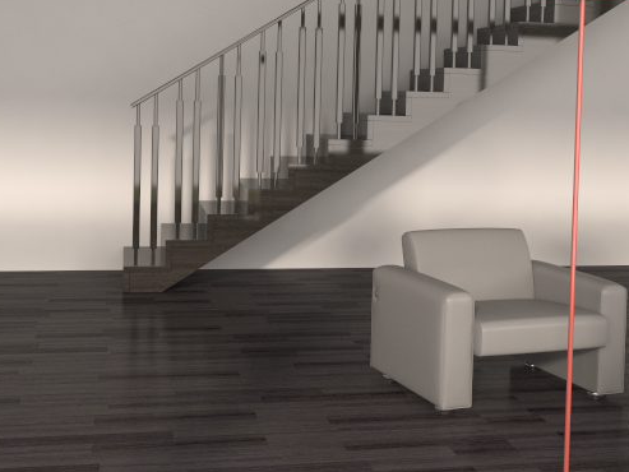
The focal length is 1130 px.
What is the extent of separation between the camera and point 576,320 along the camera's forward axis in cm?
499

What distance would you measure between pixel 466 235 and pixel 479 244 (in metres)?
0.08

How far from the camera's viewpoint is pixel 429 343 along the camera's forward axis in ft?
16.3

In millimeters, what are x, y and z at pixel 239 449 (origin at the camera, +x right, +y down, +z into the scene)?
(-282, 813, 4448)

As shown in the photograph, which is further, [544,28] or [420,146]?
[420,146]

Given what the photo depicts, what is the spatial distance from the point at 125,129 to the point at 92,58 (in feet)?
1.92

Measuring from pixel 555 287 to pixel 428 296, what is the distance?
0.83 meters

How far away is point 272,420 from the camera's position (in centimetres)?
484

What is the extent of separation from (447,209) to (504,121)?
2.83 feet

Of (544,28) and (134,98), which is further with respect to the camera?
(134,98)

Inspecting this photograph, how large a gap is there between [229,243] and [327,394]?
110 inches

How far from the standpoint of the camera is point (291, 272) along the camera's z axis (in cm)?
879

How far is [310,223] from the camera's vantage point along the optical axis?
8.97m

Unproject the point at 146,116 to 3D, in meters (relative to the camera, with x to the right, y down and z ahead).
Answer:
(-1.27, -0.91, 8.67)

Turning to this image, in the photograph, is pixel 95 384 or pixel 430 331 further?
pixel 95 384

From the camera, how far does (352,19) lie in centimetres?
882

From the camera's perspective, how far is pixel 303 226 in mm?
8960

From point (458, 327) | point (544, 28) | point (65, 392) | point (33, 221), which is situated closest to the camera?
point (458, 327)

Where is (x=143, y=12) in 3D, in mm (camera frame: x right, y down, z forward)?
(-1286, -1690, 8560)

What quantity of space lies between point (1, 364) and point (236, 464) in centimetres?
197

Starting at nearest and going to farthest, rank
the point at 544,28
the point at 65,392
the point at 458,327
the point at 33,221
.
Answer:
the point at 458,327 → the point at 65,392 → the point at 544,28 → the point at 33,221

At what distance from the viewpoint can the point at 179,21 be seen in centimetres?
861

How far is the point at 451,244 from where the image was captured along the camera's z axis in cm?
555
